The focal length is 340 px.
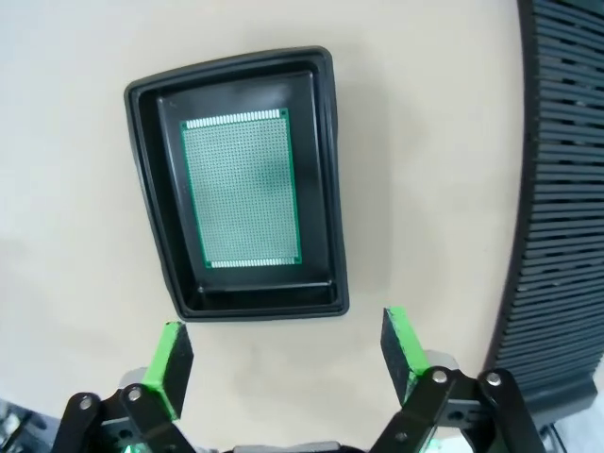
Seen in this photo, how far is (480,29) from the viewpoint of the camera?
194mm

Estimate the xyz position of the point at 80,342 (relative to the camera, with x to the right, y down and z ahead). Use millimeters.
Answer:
(-257, 124, 325)

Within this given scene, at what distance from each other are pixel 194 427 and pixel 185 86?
383 mm

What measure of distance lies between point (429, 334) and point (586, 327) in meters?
0.19

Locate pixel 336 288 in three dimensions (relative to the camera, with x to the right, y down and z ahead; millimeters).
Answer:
(25, 39, 249)

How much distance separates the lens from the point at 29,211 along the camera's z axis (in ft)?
0.87

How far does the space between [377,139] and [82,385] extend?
17.94 inches

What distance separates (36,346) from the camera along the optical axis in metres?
0.34

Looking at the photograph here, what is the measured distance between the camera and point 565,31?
0.17 m

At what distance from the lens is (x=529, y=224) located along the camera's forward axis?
0.752 ft

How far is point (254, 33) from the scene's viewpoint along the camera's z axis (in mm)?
206

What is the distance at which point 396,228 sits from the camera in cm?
25.7

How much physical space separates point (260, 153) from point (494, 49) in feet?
0.63

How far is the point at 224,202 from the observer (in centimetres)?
25.4

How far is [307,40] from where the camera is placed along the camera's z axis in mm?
207

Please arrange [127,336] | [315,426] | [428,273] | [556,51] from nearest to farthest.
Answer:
[556,51] → [428,273] → [127,336] → [315,426]

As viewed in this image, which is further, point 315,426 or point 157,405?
point 315,426

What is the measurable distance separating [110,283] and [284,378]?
195 millimetres

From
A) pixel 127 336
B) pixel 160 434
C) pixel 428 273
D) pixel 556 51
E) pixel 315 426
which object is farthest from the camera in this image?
pixel 315 426

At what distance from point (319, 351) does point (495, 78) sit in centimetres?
27.7

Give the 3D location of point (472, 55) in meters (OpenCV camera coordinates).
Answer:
(0.122, -0.130, 0.202)

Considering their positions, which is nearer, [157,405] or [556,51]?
[157,405]

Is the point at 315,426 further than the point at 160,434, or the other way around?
the point at 315,426
